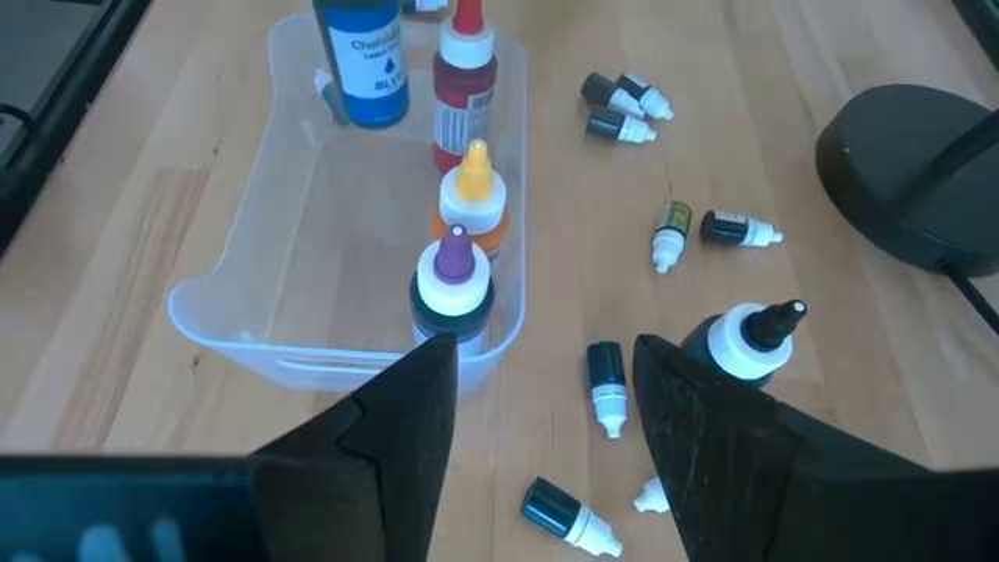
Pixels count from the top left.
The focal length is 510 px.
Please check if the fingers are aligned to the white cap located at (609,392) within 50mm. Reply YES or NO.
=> NO
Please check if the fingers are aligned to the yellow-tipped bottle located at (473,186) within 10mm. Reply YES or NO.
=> NO
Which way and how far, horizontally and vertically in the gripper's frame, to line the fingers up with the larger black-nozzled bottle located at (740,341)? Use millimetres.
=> 81mm right / 32mm down
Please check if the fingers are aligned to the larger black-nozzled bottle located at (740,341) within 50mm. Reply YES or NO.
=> NO
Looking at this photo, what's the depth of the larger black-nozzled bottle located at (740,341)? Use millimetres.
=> 191mm
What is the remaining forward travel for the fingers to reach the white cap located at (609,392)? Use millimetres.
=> 126mm
